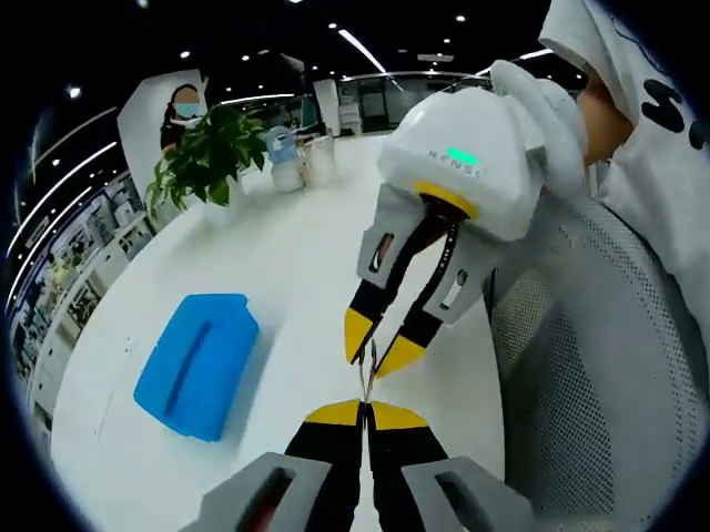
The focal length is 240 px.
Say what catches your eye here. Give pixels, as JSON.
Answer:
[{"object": "tweezers", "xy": [367, 382]}]

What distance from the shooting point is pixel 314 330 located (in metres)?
0.26

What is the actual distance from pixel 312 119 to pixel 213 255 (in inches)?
65.86

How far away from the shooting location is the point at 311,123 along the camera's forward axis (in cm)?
152.1

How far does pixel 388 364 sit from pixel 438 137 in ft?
0.46

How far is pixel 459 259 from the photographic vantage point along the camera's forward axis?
0.13 meters

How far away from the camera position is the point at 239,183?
21.38 inches

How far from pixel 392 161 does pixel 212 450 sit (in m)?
0.28

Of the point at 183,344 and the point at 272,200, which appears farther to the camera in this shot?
the point at 272,200

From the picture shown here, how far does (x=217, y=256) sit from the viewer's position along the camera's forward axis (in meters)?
0.42

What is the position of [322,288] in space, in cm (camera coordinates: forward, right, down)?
(30.8, -6.1, 0.3)

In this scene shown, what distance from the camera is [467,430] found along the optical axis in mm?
158

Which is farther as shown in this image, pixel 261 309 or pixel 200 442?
pixel 261 309

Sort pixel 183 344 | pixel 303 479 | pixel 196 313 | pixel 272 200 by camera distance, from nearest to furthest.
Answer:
pixel 303 479, pixel 183 344, pixel 196 313, pixel 272 200

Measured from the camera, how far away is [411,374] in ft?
0.68

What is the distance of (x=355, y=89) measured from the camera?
4.22 m

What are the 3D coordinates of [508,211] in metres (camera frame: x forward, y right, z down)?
(0.065, 0.047, -0.025)

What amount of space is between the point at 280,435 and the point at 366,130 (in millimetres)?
6260
